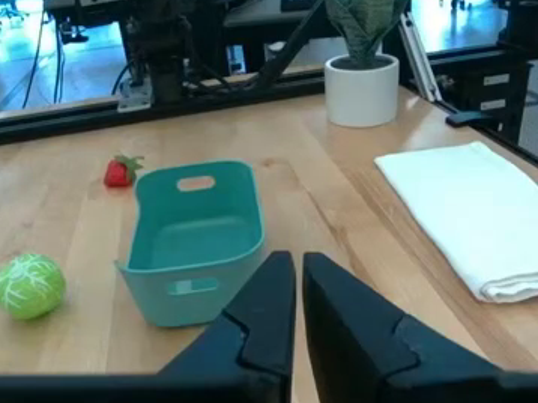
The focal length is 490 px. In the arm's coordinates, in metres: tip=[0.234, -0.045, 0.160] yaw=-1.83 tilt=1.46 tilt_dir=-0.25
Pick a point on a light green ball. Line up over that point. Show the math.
Light green ball: at (30, 280)
Spot straight below the gripper: below the image
Gap right in the image ≈ -0.191 m
Gap up in the image ≈ 0.202 m
Image right, in the arm's axes = (cos(yaw), sin(yaw)) = (cos(-1.83), sin(-1.83)) = (-0.256, -0.967)
Image up, in the arm's axes = (-sin(yaw), cos(yaw)) = (0.967, -0.256)
Move = gap right · image right + gap up · image up = -0.191 · (-0.256, -0.967) + 0.202 · (0.967, -0.256) = (0.244, 0.133) m
New position = tip + move = (0.234, -0.045) + (0.244, 0.133) = (0.478, 0.088) m
Distance to move = √(0.244² + 0.133²) = 0.278 m
Lined up before moving (within 0.02 m)? 0.278 ≥ 0.02, so no
